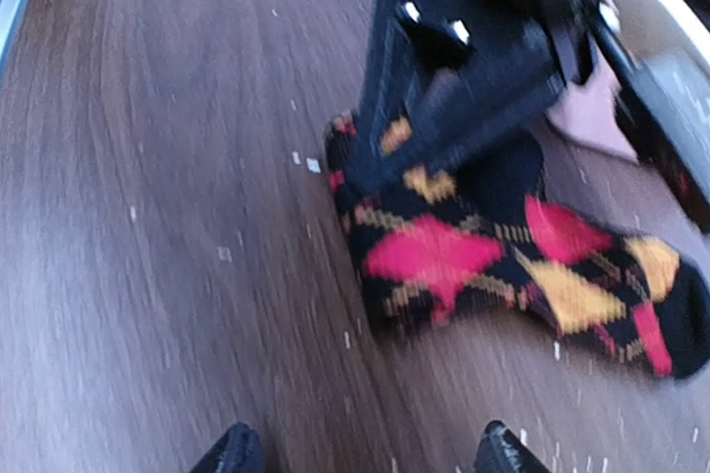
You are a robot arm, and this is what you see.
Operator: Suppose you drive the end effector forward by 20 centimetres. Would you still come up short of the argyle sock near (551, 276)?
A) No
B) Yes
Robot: A)
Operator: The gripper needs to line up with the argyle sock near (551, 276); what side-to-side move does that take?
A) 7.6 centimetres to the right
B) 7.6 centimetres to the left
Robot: A)
